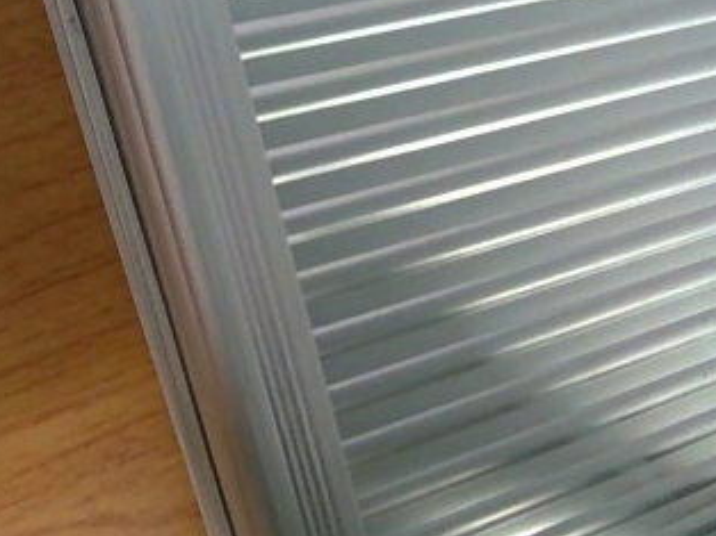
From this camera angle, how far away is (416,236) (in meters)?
0.073

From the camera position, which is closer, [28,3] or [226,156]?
[226,156]

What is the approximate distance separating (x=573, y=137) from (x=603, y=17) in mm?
10

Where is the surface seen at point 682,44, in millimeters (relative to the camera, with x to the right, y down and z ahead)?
(28, -19, 78)

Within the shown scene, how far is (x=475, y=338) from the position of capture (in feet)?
0.247

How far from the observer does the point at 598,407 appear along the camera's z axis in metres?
0.079

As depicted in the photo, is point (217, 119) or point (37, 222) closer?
point (217, 119)

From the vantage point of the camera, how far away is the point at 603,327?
0.078 m

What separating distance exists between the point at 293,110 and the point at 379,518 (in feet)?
0.112

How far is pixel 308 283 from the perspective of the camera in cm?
7.1

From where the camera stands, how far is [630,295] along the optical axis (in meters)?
0.079

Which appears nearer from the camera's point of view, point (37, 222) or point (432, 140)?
point (432, 140)

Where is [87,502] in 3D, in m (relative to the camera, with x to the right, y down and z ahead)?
(-0.039, 0.034, 0.127)

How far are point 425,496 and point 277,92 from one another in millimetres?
35

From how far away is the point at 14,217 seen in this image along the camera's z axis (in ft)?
0.403

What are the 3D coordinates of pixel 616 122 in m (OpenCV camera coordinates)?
(0.022, -0.012, 0.077)

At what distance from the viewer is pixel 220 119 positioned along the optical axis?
6.8cm

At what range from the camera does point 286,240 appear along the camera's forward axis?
70 mm

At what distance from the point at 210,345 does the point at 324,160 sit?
1.7cm

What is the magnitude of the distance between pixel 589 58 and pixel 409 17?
0.053 feet
